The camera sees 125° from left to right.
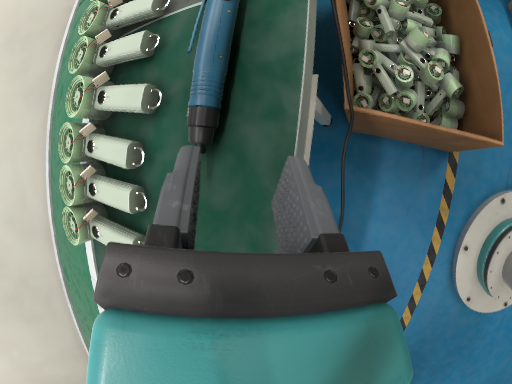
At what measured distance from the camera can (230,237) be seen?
224 millimetres

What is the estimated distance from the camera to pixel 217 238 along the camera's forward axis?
0.232 metres

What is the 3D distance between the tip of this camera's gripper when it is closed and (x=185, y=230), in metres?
0.059

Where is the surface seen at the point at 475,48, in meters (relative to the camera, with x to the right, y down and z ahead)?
(0.601, -0.393, 0.349)

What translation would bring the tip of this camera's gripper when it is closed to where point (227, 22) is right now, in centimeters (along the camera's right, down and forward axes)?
(-1.7, -14.7, 4.4)

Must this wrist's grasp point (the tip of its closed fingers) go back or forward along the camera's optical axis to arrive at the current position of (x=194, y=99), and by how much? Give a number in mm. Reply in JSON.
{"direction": "forward", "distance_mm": 57}

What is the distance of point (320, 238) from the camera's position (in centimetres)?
8.5

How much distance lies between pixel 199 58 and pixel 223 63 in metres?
0.022

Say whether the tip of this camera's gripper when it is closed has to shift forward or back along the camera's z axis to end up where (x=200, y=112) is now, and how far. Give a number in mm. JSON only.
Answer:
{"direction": "forward", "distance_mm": 58}

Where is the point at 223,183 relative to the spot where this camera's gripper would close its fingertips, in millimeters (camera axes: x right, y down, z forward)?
(-22, 0, 90)

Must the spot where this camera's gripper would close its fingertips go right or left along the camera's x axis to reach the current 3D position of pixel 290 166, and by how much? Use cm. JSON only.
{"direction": "right", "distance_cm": 2.6}

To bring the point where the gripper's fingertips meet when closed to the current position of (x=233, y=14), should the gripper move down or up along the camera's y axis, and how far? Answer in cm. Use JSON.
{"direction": "up", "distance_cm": 15.9}

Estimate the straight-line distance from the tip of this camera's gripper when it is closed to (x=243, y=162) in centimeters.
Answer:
8.0

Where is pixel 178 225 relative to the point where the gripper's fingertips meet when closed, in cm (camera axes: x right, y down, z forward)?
(-1.8, 2.0, -5.3)

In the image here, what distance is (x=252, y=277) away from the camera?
0.063 m

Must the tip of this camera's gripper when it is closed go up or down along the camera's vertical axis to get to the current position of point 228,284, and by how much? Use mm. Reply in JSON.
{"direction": "down", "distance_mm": 33}

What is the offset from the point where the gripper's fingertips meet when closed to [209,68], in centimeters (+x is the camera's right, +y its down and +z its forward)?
(-3.1, -9.8, 5.0)

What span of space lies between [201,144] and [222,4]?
0.138 meters

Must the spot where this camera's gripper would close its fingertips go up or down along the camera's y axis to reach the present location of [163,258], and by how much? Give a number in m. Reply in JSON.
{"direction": "down", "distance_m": 0.027}
